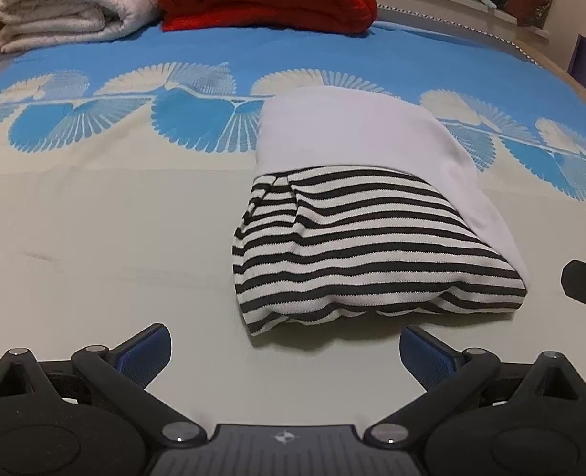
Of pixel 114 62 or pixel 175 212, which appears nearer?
pixel 175 212

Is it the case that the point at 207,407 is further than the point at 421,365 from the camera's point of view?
Yes

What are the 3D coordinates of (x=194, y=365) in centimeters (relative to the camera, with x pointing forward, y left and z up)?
(25.4, 7.6, -9.8)

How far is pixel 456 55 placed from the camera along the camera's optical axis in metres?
0.868

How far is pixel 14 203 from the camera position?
352mm

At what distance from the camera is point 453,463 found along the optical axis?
48 mm

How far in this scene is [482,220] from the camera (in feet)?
1.022

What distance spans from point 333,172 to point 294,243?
0.085 metres

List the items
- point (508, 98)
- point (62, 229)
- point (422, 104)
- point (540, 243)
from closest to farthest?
point (62, 229) → point (540, 243) → point (422, 104) → point (508, 98)

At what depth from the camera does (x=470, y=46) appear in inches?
38.62

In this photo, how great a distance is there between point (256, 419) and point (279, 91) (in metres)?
0.512

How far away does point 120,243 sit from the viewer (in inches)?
12.91

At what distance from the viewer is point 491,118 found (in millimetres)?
613

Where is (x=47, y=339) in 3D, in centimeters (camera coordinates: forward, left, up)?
(25.1, 21.8, -8.9)

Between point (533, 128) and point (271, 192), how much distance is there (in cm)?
66.3

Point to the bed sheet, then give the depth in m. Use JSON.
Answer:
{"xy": [59, 234], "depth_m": 0.328}

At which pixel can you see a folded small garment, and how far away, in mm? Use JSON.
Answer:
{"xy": [374, 238], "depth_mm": 270}

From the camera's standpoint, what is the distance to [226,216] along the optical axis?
1.178 feet

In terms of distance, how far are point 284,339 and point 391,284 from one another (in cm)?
9.4
